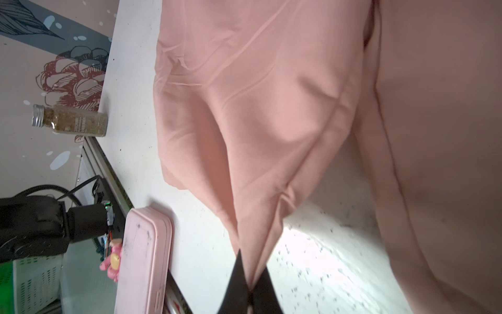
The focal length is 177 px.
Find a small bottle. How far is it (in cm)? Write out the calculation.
Location: (69, 121)
Opposite edges: (67, 133), (70, 107)
Apparent size = √((70 − 67)² + (133 − 107)²) = 26 px
True size ≈ 5.4 cm
Depth = focal length × true size ÷ apparent size = 177 × 5.4 ÷ 26 = 36.8 cm
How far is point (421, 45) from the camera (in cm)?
9.6
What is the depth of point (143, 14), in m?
0.336
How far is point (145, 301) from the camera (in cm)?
22.9
